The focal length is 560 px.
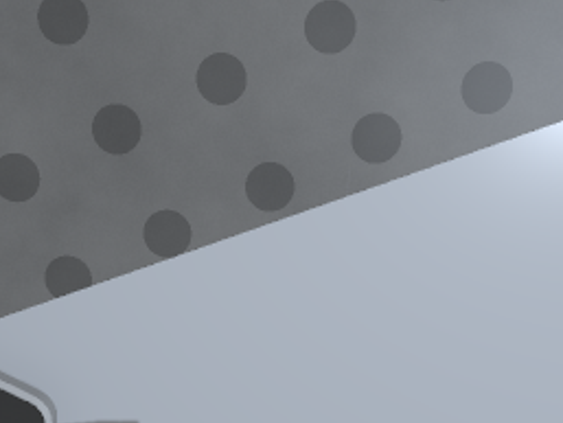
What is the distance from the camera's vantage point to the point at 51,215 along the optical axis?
0.613ft

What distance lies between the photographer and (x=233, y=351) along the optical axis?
193 millimetres

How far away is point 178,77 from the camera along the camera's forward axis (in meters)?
0.18

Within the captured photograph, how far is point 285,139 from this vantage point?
0.614 feet

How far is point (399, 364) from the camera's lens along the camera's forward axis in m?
0.20
